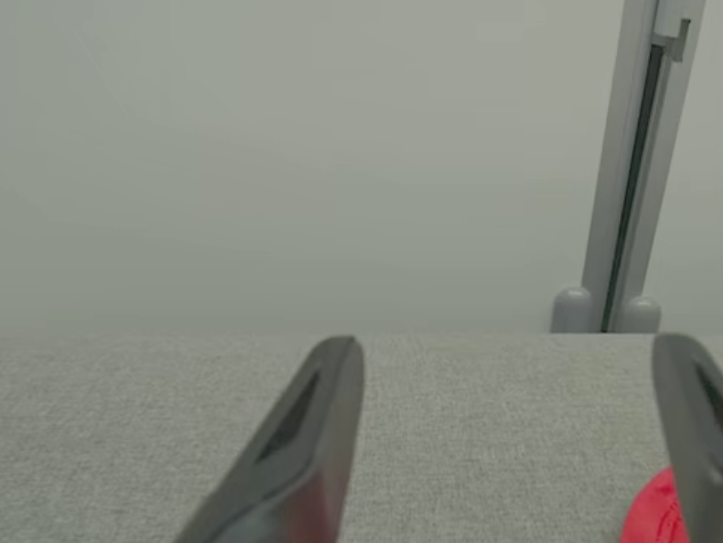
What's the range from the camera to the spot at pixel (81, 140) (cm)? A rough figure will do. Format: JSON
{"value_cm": 68}
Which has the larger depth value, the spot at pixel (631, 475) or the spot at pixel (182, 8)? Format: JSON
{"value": "spot at pixel (182, 8)"}
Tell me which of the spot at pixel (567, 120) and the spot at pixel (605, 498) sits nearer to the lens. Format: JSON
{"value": "spot at pixel (605, 498)"}
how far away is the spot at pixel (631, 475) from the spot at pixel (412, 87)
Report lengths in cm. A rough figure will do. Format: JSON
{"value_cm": 44}
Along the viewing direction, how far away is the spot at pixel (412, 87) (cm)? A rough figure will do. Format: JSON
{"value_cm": 64}
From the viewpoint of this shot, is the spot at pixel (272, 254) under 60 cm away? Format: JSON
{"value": false}
